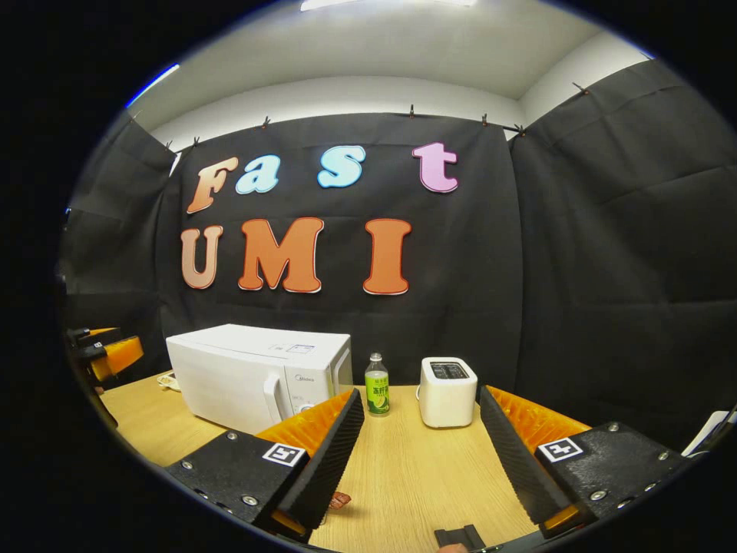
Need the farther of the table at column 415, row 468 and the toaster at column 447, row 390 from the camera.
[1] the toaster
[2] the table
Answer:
1
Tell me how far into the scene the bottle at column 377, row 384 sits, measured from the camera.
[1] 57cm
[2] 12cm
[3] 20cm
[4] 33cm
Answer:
1
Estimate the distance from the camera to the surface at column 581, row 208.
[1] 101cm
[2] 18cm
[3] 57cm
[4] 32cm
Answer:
3
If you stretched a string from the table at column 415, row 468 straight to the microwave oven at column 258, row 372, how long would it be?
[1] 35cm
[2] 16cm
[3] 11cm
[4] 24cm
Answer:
1
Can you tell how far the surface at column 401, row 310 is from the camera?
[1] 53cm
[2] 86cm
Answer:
2
